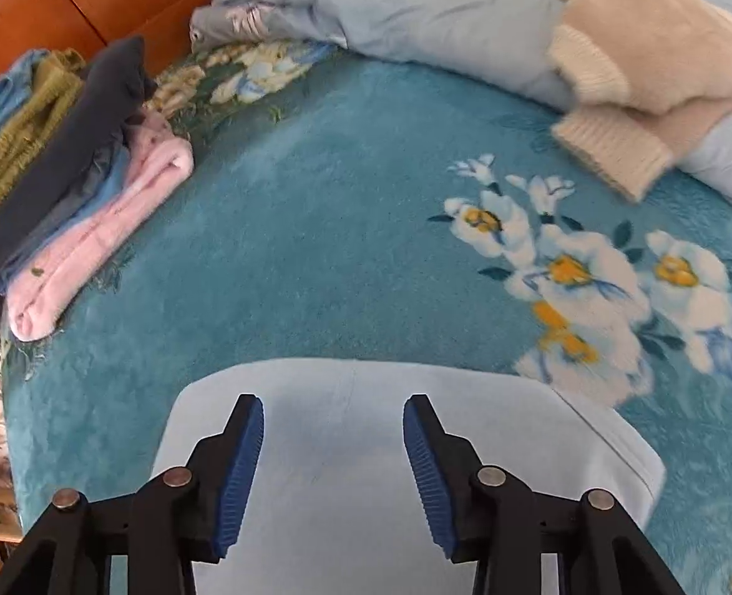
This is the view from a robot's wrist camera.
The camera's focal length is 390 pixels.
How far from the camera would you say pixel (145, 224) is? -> 344 millimetres
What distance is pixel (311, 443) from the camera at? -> 182 millimetres
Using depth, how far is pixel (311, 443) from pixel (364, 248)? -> 126 millimetres
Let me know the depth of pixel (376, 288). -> 229 millimetres
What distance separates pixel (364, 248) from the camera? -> 247 millimetres
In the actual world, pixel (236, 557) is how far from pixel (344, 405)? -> 106 millimetres
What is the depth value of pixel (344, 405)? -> 186 millimetres
